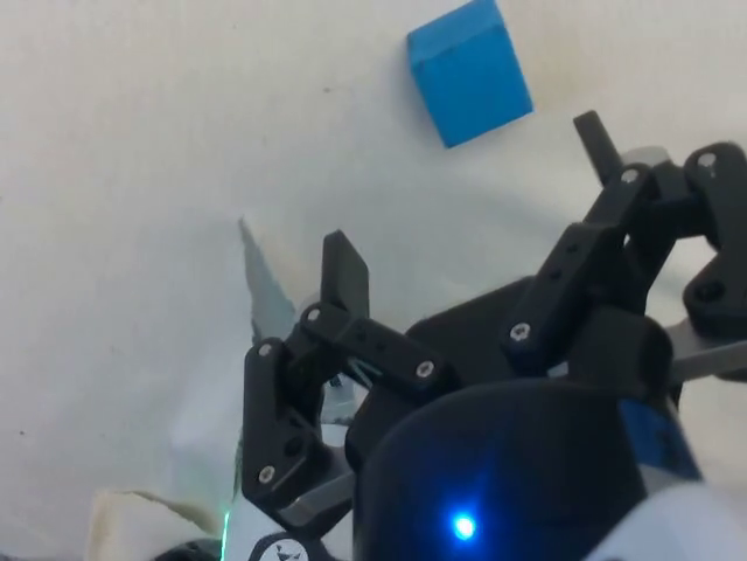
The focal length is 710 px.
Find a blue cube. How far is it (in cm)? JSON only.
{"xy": [465, 69], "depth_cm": 34.8}
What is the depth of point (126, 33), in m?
0.389
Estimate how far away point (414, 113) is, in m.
0.414
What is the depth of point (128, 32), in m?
0.388
